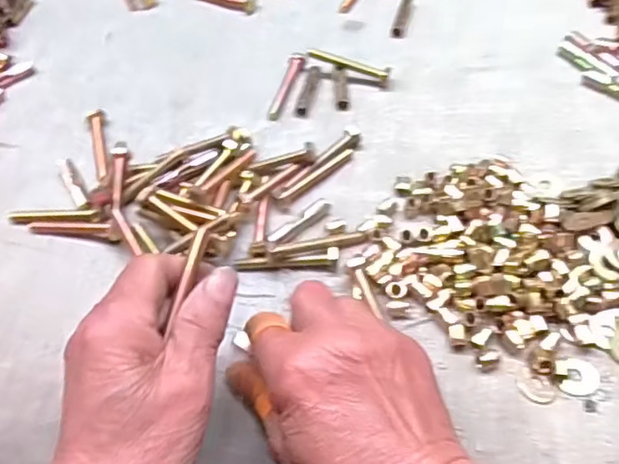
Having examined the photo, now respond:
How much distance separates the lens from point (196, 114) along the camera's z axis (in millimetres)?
443

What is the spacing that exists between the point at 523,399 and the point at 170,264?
197mm

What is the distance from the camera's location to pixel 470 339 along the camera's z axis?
31.8 centimetres

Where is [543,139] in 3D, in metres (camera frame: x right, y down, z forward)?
(0.164, -0.065, 0.403)

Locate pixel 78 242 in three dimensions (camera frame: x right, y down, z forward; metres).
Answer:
(-0.152, 0.007, 0.378)

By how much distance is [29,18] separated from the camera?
0.53 metres

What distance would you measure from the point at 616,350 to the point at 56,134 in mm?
401

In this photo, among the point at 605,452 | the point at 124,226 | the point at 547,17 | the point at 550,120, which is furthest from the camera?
the point at 547,17

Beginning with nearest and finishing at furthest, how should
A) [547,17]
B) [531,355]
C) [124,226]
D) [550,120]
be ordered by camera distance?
[531,355] < [124,226] < [550,120] < [547,17]

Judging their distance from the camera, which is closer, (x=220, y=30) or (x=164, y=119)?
(x=164, y=119)

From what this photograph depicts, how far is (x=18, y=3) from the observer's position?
1.779 ft

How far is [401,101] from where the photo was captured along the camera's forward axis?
1.396 ft

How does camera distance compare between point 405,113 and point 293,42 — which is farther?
point 293,42

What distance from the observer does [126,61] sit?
1.571 ft

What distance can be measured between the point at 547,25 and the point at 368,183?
0.692 feet

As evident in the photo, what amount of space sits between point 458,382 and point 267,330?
109 mm

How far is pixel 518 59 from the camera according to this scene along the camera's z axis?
442mm

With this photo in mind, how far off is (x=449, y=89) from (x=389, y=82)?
0.04m

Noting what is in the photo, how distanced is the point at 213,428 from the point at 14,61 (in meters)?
0.37

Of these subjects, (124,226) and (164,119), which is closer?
(124,226)

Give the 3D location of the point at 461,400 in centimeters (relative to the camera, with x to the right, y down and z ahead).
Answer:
(8.0, 8.9, 30.3)

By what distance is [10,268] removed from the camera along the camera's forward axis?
37.3cm

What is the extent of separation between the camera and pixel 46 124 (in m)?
0.44
